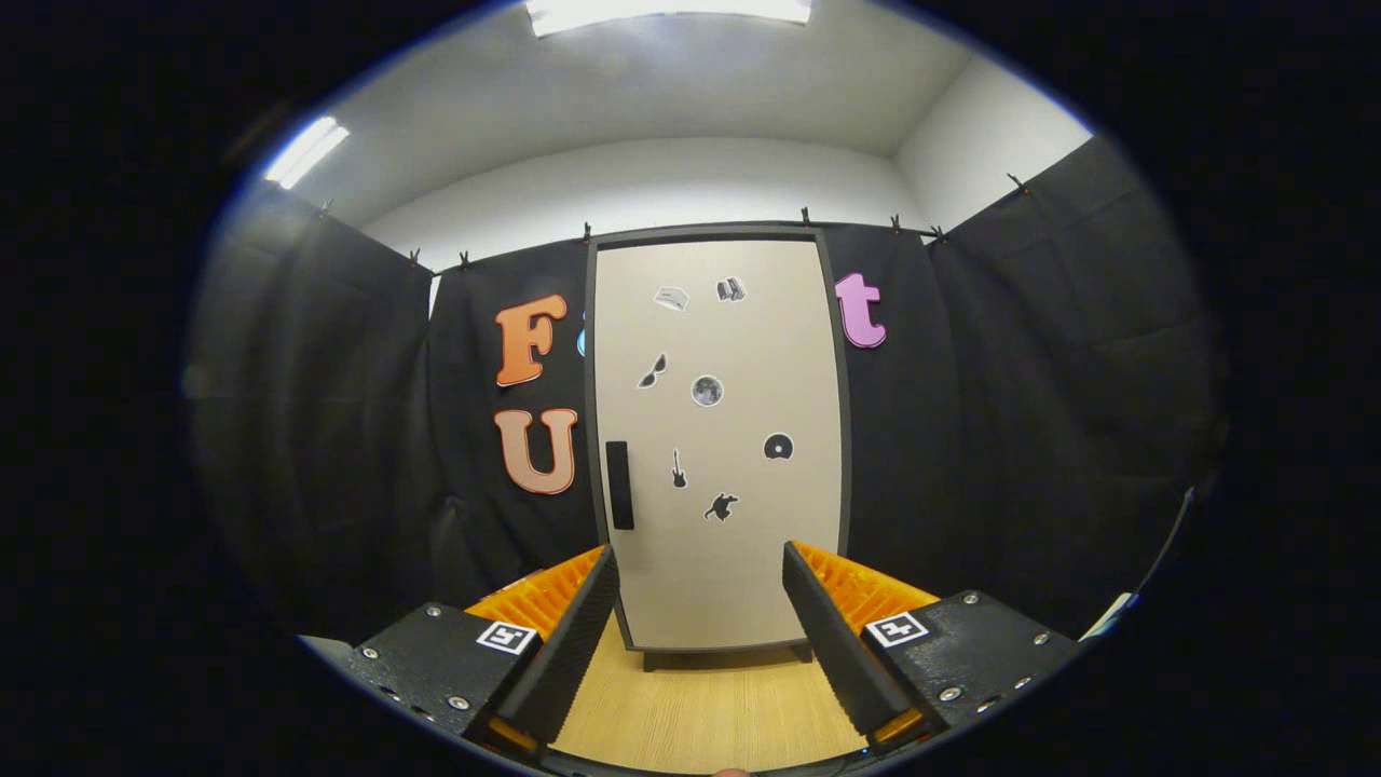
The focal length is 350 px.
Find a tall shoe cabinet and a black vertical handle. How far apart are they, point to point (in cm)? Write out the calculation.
Tall shoe cabinet: pixel (716, 442), depth ~ 49.3 cm
Black vertical handle: pixel (619, 484), depth ~ 47.7 cm
Difference across the image ~ 15.2 cm
Depth difference = 49.3 - 47.7 = 1.6 cm
Straight-line distance = sqrt(difference across the image**2 + depth difference**2) = sqrt(15.2**2 + 1.6**2) = 15.3 cm
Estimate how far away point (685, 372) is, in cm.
49.7
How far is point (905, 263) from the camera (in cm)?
116.8
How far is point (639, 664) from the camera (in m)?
0.542
